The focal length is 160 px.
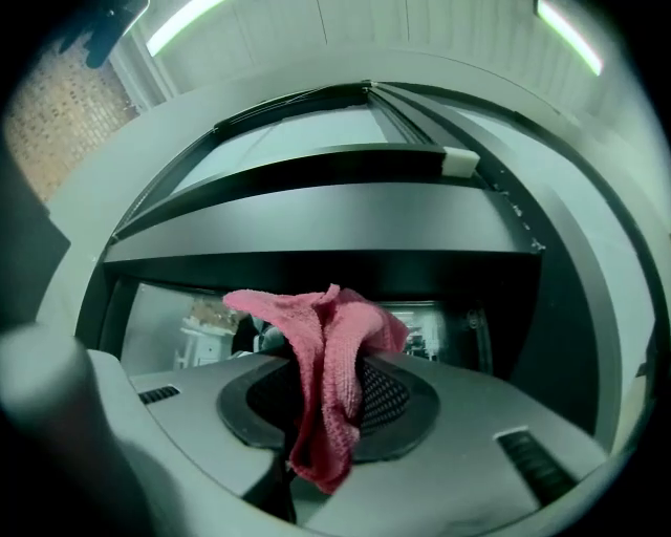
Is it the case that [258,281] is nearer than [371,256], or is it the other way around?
[371,256]

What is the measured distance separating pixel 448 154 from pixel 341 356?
167 millimetres

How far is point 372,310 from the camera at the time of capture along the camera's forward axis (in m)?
0.099

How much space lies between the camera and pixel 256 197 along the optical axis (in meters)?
0.121

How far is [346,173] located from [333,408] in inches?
6.91

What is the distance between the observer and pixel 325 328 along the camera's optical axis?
0.318 ft

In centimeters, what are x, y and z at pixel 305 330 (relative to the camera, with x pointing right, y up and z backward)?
(-1.7, -3.9, -9.2)

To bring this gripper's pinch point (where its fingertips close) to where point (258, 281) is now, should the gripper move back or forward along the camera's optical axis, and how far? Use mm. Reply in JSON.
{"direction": "forward", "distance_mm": 34}

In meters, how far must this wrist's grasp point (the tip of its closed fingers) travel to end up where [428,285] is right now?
0.093

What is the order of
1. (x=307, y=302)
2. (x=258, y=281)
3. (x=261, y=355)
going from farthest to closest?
(x=258, y=281), (x=307, y=302), (x=261, y=355)

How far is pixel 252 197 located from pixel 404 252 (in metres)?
0.127

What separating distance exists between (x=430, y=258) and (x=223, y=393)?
12.2 centimetres

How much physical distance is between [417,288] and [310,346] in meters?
0.095

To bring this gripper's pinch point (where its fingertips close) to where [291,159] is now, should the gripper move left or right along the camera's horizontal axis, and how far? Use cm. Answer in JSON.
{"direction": "left", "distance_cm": 2.8}

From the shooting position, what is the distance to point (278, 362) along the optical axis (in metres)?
0.073

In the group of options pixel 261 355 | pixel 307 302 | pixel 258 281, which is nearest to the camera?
pixel 261 355

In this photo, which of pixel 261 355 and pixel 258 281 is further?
pixel 258 281

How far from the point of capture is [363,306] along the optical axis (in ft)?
0.329

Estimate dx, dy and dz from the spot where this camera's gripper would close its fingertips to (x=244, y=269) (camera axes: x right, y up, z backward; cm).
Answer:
(-6.7, 5.1, -1.6)

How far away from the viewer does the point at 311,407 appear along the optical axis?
0.278ft

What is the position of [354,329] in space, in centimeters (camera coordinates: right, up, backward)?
(1.3, -3.8, -9.0)

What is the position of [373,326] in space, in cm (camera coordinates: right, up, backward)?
(2.6, -3.8, -9.6)

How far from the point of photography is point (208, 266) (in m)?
0.128

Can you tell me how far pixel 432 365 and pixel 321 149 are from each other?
168mm

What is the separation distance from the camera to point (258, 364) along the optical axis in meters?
0.067

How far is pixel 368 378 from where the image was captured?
8.0cm

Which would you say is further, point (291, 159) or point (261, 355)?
point (291, 159)
